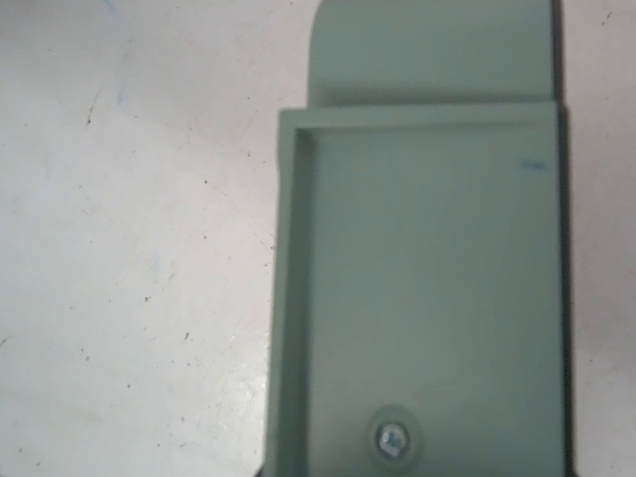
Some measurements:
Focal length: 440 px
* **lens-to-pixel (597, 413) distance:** 0.14 m
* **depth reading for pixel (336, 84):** 0.07 m
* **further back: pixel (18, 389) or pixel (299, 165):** pixel (18, 389)
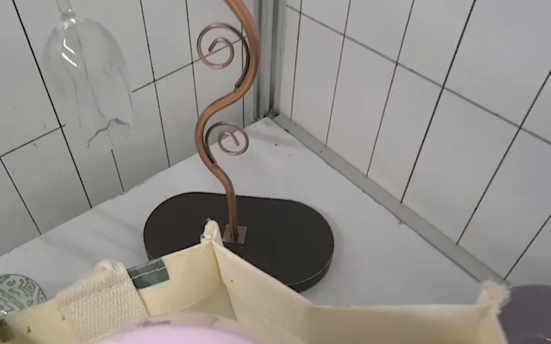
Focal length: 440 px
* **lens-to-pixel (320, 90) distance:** 0.63 m
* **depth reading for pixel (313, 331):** 0.19 m
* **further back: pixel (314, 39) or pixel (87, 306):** pixel (314, 39)
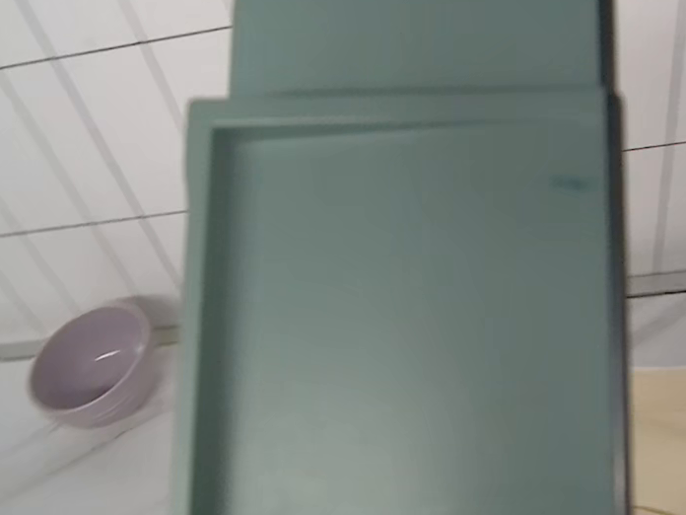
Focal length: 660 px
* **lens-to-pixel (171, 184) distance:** 0.61 m
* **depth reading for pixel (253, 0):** 0.07 m
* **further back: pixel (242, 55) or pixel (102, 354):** pixel (102, 354)
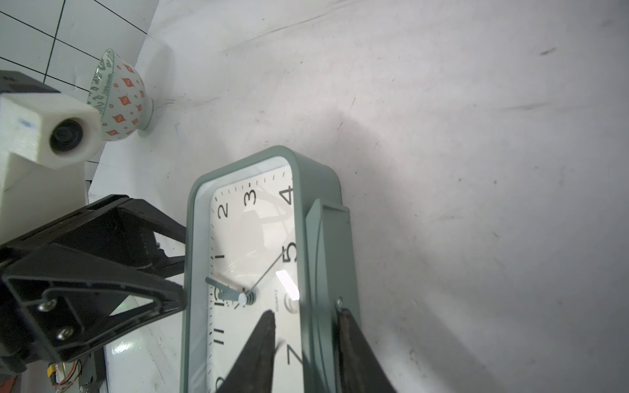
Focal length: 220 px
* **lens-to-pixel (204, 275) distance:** 0.14 m
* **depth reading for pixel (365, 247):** 0.12 m
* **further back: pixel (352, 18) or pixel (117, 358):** pixel (117, 358)
